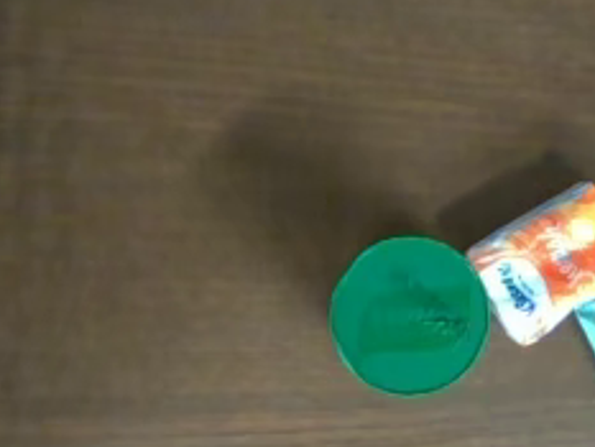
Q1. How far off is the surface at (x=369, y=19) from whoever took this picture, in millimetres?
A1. About 432 mm

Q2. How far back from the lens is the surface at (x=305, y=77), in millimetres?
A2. About 433 mm

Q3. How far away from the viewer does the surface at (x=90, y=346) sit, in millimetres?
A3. About 437 mm

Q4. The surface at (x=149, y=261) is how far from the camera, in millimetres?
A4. About 436 mm

